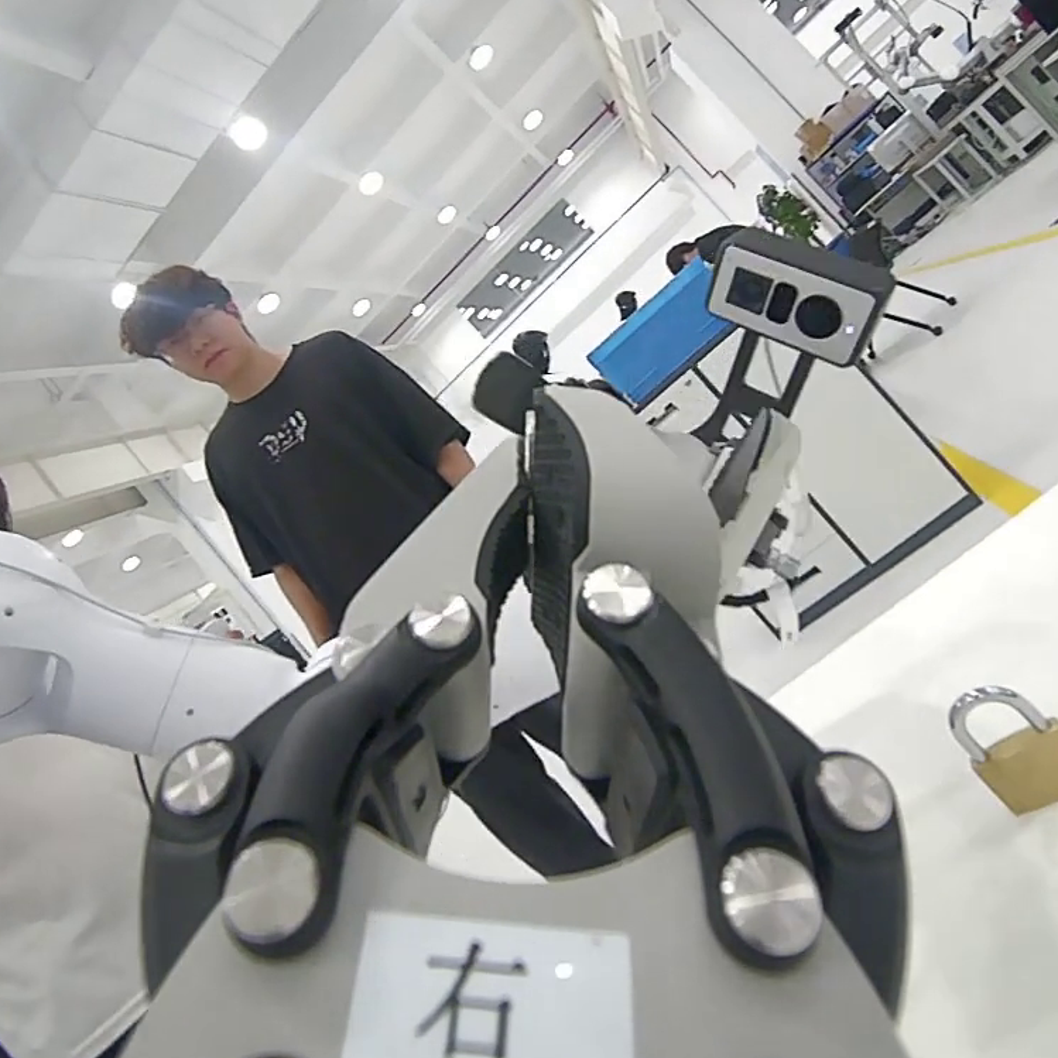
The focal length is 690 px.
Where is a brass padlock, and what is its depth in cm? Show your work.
Position in the image: (1021, 749)
Edge pixels: (983, 782), (1049, 716)
Span in the image = √((1049 − 983)² + (782 − 716)²) = 93 px
True span ≈ 4.2 cm
Distance from the camera = focal length × true span / span in the image = 690 × 4.2 / 93 = 31.2 cm
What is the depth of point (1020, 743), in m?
0.295
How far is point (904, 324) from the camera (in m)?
3.961
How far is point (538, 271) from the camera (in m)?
7.018
